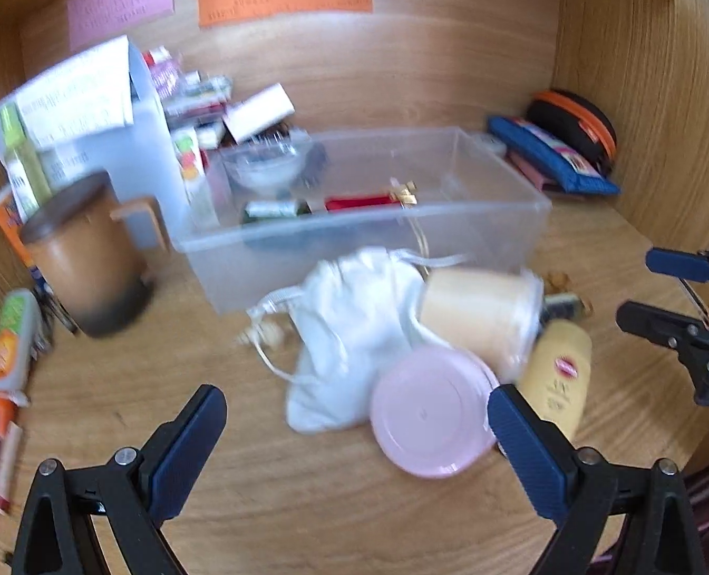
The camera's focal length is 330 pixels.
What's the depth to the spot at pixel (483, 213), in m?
0.198 metres.
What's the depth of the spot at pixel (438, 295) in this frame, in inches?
6.9 inches.
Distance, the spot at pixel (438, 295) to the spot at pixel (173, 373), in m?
0.182 metres.
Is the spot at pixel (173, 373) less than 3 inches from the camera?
No.
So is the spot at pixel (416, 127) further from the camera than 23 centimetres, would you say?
Yes.
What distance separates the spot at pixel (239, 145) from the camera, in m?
0.316 metres.
